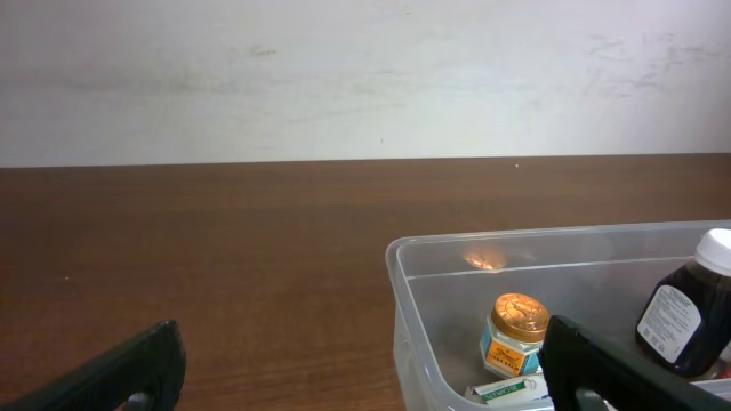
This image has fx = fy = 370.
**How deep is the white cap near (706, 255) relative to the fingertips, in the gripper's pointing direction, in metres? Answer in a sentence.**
In the pointing direction, the distance still to close between the jaws and the white cap near (706, 255) is 0.141 metres.

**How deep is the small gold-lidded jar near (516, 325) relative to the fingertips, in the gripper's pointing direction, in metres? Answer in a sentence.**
In the pointing direction, the distance still to close between the jaws and the small gold-lidded jar near (516, 325) is 0.122 metres.

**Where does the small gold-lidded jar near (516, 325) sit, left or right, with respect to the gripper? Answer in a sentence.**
To reach the small gold-lidded jar near (516, 325), the hand has to go right.

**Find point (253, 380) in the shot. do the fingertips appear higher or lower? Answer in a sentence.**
In the shot, the fingertips appear higher than point (253, 380).

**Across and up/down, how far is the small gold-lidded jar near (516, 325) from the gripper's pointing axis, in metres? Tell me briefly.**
Move the gripper 0.104 metres right and 0.114 metres down.

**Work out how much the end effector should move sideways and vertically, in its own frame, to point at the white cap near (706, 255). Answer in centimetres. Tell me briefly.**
Go 23.3 centimetres right and 6.8 centimetres down.

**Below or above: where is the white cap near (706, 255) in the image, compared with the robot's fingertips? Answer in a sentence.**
The white cap near (706, 255) appears above the robot's fingertips in the image.

